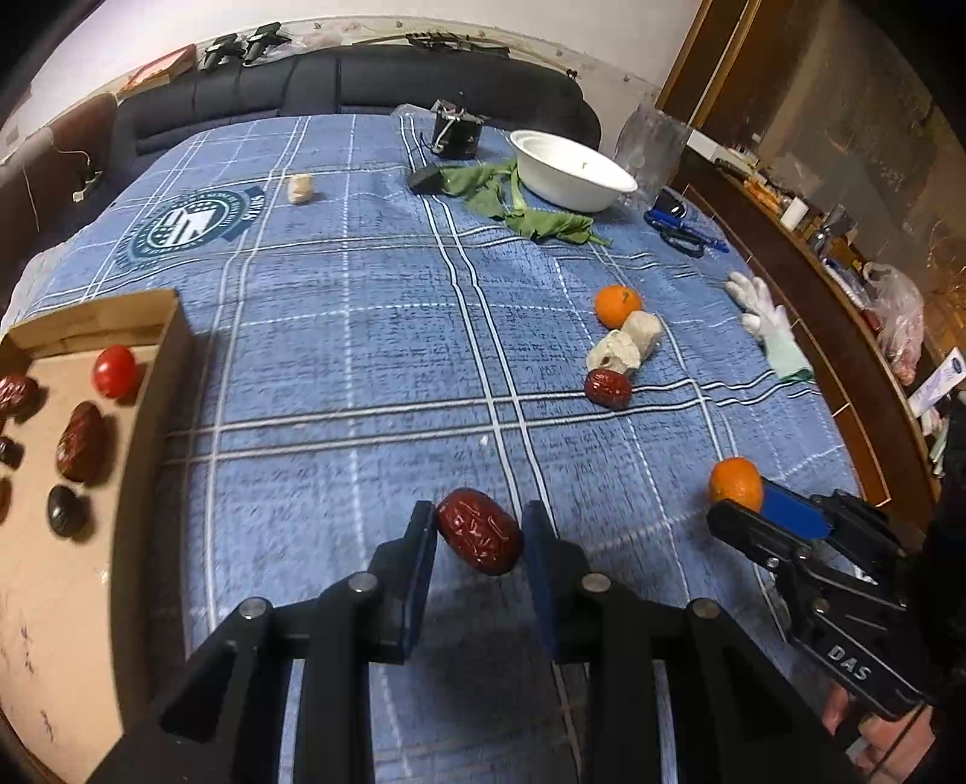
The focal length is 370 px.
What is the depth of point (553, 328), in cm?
23.0
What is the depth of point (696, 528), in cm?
17.8
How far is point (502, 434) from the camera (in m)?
0.18
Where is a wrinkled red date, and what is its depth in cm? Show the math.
Location: (477, 529)
Edge pixels: (444, 499), (514, 563)
Span in pixels = sqrt((514 - 444)**2 + (563 - 499)**2) = 95 px
Physical span ~ 3.0 cm
Distance from the camera = focal length * physical span / span in pixels = 370 * 3.0 / 95 = 11.7 cm
